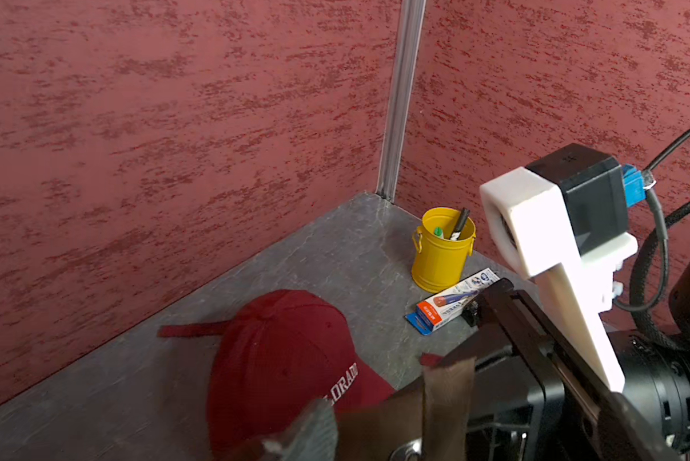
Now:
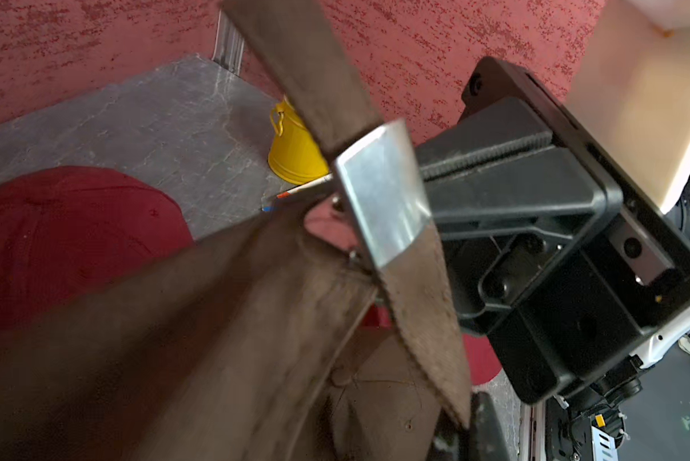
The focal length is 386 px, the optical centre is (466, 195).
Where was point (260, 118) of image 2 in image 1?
[407, 237]
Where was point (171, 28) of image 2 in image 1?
[349, 176]
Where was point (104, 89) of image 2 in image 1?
[306, 226]
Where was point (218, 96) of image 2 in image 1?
[378, 222]
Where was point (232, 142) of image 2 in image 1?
[386, 259]
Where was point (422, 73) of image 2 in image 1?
hidden
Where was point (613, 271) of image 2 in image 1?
moved
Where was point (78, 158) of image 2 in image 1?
[287, 280]
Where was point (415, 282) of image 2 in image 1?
moved
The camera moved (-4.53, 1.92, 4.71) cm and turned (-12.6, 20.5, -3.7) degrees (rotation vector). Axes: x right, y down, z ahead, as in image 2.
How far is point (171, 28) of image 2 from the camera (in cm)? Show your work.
Same point in image 1: (349, 176)
Lens distortion: small, but non-square pixels can throw off triangulation
Estimated depth ≈ 60.2 cm
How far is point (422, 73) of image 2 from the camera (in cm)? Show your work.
Same point in image 1: hidden, so can't triangulate
Estimated depth ≈ 70.9 cm
